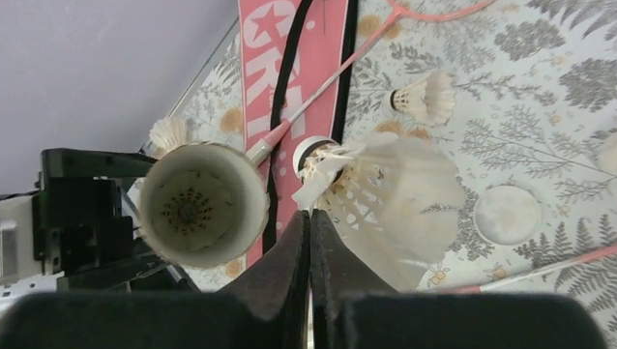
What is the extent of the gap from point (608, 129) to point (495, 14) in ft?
0.647

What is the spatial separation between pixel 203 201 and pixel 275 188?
0.351 meters

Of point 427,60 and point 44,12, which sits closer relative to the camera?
point 427,60

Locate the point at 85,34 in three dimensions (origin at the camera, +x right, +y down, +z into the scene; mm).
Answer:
(-371, -234, 691)

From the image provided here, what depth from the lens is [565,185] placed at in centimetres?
42.2

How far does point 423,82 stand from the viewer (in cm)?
47.7

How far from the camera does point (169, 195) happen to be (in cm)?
22.4

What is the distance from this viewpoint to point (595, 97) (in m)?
0.432

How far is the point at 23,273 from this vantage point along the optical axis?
30.0 centimetres

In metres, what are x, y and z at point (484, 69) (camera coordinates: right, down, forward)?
(0.214, -0.129, 0.503)

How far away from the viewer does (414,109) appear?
1.611ft

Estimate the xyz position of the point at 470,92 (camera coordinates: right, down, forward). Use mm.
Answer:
(197, -100, 502)

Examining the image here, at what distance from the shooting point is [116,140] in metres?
0.828

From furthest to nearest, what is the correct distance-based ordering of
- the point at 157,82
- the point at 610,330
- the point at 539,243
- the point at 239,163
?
1. the point at 157,82
2. the point at 539,243
3. the point at 610,330
4. the point at 239,163

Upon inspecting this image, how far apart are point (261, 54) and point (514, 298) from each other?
0.686m

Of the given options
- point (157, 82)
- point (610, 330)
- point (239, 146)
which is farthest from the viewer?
point (157, 82)

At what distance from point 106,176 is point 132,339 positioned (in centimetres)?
34.4

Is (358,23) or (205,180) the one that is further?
(358,23)

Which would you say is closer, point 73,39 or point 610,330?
point 610,330

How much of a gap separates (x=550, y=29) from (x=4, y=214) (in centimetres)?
56.3

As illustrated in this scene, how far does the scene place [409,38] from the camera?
0.569 meters

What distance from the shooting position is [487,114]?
483mm

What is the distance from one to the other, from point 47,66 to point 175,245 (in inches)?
24.44
